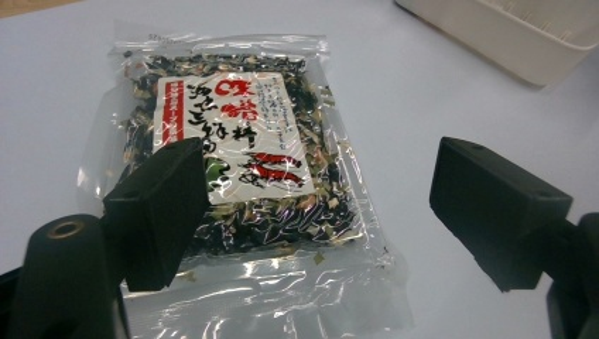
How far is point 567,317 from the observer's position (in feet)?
0.202

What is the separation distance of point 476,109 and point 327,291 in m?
0.233

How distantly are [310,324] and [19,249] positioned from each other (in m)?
0.165

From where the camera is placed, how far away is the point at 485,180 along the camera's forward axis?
0.267ft

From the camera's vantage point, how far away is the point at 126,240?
0.069m

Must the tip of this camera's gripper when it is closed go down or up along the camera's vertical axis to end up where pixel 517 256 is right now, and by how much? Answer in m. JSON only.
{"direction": "down", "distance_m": 0.026}

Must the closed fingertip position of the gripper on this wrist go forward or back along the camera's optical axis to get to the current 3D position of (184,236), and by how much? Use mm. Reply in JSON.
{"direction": "back", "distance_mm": 23}

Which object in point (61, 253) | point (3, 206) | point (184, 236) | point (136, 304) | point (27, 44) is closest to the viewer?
point (61, 253)

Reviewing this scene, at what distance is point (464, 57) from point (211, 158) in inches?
12.06

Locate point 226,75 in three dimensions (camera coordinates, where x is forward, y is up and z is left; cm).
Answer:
(25.1, 7.7, 6.0)

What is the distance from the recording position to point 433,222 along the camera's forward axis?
0.213 m

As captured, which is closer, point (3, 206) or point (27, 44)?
point (3, 206)

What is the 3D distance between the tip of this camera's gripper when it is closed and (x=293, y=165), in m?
0.102

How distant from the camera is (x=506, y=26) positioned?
306mm

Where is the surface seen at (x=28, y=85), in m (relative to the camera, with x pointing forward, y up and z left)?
(0.237, 0.065, 0.210)

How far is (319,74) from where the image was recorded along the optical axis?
276 mm

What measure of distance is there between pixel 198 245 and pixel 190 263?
0.41 inches

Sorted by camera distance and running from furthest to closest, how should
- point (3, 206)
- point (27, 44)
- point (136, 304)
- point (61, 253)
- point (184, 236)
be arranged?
1. point (27, 44)
2. point (3, 206)
3. point (136, 304)
4. point (184, 236)
5. point (61, 253)

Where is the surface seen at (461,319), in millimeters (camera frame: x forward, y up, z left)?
(178, -88, -95)

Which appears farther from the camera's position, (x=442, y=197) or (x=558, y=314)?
(x=442, y=197)

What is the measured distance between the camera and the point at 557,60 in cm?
29.8

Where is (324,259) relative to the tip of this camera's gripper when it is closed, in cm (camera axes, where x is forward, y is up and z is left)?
(7.3, -5.8, -1.0)

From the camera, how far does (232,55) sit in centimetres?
27.0

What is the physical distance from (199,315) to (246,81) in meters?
0.176

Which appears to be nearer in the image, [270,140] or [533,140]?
[270,140]

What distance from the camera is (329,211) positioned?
0.643ft

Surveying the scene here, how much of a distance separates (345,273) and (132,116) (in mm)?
176
